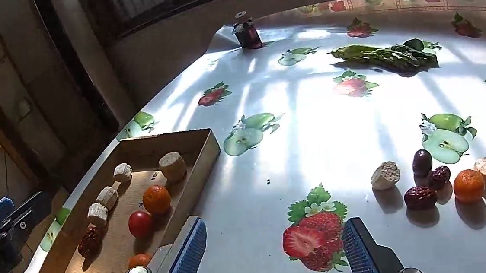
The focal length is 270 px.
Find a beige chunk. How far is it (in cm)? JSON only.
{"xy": [172, 166], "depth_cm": 32.6}
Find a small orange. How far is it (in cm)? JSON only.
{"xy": [468, 185], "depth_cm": 19.0}
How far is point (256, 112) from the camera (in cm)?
41.6
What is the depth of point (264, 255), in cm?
23.2
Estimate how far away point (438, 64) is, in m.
0.378
